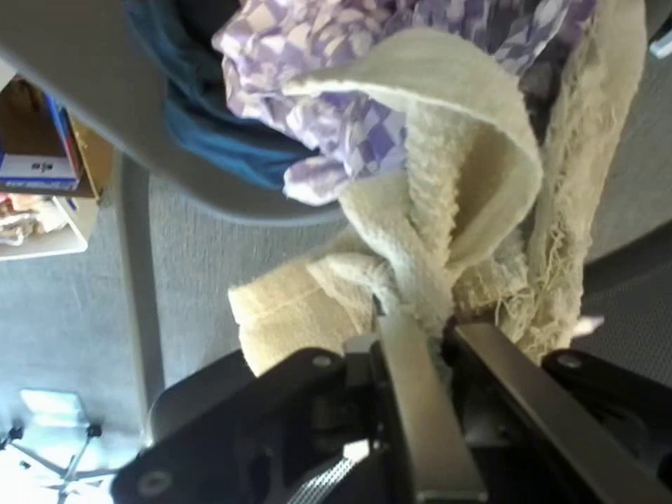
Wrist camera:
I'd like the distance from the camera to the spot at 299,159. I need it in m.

0.392 metres

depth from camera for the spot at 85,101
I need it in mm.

409 millimetres

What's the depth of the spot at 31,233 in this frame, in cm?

142.3 centimetres

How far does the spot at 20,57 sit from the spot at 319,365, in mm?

395 millimetres

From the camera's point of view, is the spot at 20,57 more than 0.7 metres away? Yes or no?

no

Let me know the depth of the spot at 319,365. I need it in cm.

11.6 centimetres

